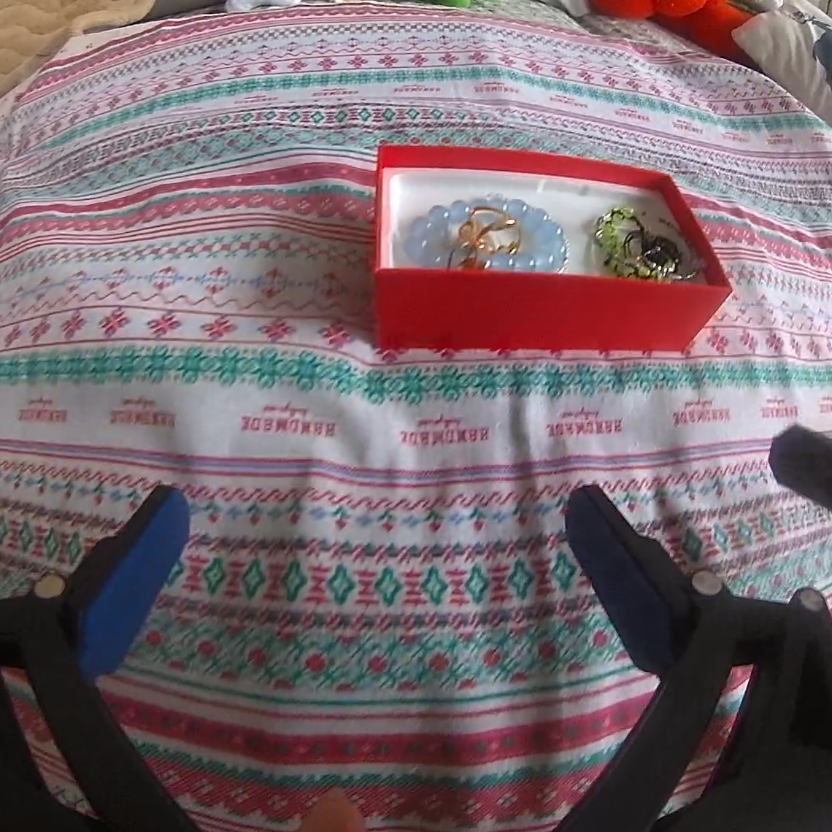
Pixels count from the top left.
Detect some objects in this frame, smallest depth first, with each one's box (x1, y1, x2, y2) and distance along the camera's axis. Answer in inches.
red box: [374, 145, 732, 352]; 7.7 in
gold ring: [456, 206, 521, 269]; 7.8 in
blue bead bracelet: [404, 195, 569, 273]; 8.4 in

